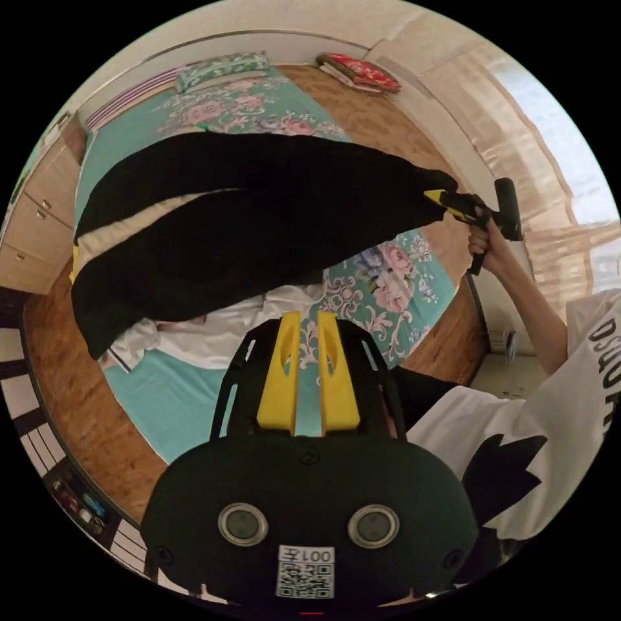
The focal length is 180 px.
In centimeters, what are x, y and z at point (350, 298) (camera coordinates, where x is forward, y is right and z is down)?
(70.6, 15.2, -7.2)

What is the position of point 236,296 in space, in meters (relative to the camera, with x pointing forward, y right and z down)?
(0.525, -0.235, -0.061)

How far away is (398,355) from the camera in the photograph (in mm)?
756

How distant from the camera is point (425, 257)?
855 mm

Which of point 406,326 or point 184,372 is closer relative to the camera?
point 184,372

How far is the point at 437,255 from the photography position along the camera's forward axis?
88.8 centimetres

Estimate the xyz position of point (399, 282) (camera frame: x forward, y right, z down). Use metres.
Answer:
(0.783, 0.406, -0.160)

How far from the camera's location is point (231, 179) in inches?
17.80

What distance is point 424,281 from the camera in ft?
2.736

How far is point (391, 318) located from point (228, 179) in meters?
0.828

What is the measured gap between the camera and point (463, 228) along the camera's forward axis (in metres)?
1.028

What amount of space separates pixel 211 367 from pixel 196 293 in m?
0.232

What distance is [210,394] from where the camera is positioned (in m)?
0.521

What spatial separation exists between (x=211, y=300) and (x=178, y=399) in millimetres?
368

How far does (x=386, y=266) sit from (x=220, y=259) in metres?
0.675

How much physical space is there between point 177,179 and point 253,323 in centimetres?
55.7

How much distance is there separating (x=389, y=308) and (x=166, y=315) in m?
0.852

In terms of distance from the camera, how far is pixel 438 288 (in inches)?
33.90

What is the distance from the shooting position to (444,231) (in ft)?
3.089

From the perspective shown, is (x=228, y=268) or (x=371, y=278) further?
(x=371, y=278)

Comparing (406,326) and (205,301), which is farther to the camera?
(406,326)
